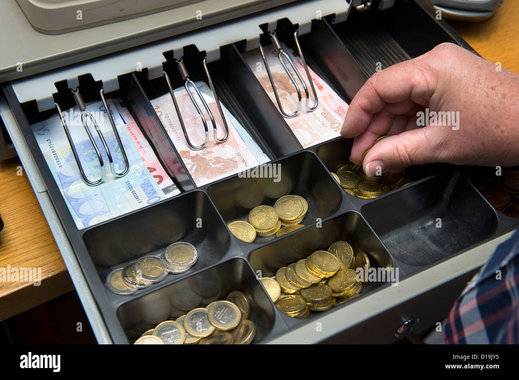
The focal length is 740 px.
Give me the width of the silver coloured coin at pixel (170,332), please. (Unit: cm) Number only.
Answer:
2.3
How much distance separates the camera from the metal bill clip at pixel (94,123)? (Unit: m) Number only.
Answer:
0.583
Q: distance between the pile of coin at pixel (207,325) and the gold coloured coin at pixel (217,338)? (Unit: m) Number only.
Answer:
0.013
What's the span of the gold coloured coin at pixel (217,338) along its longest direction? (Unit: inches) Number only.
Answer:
1.0
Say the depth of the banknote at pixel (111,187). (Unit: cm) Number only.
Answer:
57.9
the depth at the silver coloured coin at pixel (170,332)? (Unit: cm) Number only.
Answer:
52.8
